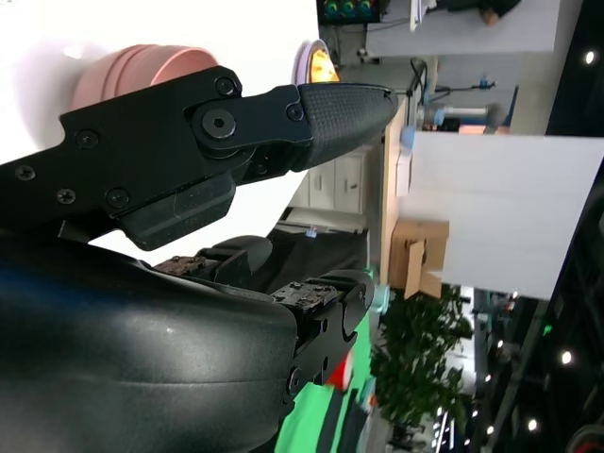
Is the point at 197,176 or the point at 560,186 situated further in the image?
the point at 560,186

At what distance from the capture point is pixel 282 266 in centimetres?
100.1

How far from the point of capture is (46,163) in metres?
0.07

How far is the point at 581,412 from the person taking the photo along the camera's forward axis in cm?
350.0

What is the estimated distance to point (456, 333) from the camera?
3.40 metres

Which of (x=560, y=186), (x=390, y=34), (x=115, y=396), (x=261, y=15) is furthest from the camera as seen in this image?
(x=390, y=34)

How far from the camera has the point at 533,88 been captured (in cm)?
374.4

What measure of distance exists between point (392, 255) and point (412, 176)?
18.23 inches

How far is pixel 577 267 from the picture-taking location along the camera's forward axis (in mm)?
3794

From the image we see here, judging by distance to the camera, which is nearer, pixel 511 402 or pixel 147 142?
pixel 147 142

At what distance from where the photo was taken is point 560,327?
155.55 inches

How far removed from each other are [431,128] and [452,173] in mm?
372

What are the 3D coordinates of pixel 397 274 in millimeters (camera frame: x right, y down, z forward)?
(520, 253, 2078)

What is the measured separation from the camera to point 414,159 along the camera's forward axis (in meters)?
2.05

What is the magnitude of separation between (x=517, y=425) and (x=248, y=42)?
514.7cm

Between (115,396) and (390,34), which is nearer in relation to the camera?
(115,396)

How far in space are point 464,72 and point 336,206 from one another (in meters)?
2.43

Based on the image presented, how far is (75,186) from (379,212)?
199.3 cm

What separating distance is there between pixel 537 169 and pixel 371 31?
1.70m

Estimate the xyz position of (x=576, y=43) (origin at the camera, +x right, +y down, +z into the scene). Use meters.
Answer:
(2.648, -1.805, 3.585)

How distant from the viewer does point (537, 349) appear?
4.16m

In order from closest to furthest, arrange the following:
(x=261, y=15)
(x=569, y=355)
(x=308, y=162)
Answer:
(x=308, y=162) < (x=261, y=15) < (x=569, y=355)

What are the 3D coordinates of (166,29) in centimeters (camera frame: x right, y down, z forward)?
(-14.6, -21.0, 38.9)
